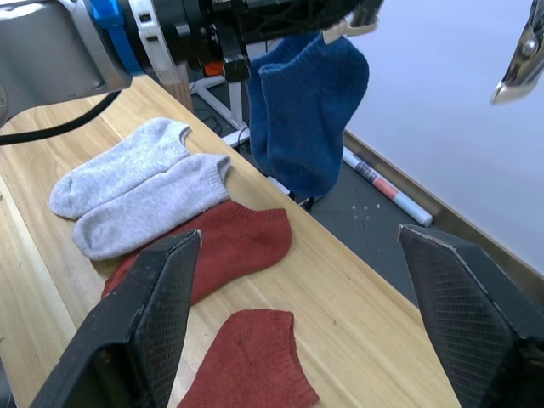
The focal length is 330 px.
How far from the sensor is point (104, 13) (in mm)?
176

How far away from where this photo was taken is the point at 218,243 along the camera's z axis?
34.3cm

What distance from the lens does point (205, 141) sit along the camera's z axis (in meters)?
0.46

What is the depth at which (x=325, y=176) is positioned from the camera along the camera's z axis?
412 mm

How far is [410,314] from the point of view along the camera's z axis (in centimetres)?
30.4

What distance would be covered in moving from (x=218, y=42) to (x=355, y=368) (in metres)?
0.27

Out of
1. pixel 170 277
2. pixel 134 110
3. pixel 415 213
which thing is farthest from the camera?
pixel 415 213

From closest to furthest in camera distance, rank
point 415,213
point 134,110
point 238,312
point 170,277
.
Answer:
point 170,277 → point 238,312 → point 134,110 → point 415,213

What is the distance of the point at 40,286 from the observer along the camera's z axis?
314mm

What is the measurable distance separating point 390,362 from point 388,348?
1.1 cm

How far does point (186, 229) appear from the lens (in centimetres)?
35.4

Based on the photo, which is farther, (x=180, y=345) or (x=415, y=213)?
(x=415, y=213)

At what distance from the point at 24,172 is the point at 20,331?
0.705ft

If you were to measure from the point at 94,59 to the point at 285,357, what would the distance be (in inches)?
10.03

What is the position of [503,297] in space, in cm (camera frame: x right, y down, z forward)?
(4.5, 1.9, 6.4)

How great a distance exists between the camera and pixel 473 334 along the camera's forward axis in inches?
2.66

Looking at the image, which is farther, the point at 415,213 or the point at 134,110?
the point at 415,213

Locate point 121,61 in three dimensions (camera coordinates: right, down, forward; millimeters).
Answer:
(-94, -86, 205)

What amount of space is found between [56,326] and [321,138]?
31.6 cm

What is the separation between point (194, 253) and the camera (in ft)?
0.33

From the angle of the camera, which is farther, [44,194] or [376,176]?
[376,176]

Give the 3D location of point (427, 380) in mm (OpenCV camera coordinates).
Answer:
(126, 146, 267)

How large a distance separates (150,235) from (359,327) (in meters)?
0.22
